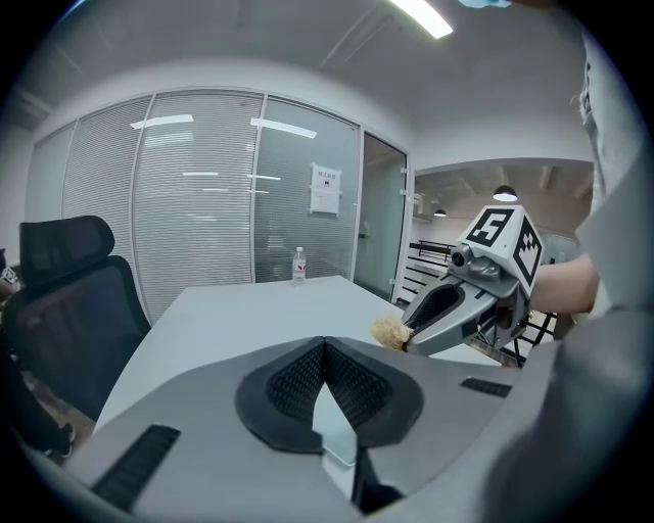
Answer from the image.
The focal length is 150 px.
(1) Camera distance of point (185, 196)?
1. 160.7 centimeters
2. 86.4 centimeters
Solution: 2
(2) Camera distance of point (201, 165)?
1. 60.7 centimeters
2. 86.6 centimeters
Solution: 2
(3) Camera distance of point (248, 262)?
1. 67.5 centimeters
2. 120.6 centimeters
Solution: 2
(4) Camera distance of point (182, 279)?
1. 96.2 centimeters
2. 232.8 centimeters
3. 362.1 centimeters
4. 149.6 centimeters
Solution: 1
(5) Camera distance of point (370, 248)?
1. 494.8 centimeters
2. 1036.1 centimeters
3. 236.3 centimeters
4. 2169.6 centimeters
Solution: 3
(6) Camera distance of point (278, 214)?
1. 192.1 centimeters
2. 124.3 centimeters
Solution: 2
